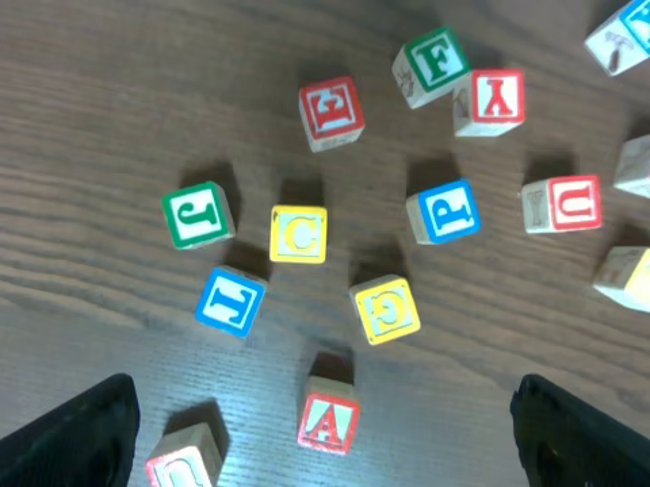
Is the blue-framed cube at [442, 209] positioned more than 0.05m off the gripper's forward line of sight?
[A] No
[B] Yes
B
Suppose the gripper extends 0.07m forward. Do the fingertips end up beyond the point level with the blue-framed cube at [442, 209]?
[A] Yes
[B] No
B
Moving the gripper left: does that take it toward the yellow cube at [383, 303]?
[A] No
[B] Yes
A
To get the blue-framed cube at [442, 209] to the yellow cube at [383, 303], which way does it have to go in the frame: down or up?
[A] up
[B] down
B
Would advancing the gripper 0.06m along its pointing direction leave the fingertips short of the point level with the yellow cube at [383, 303]?
[A] Yes
[B] No
A
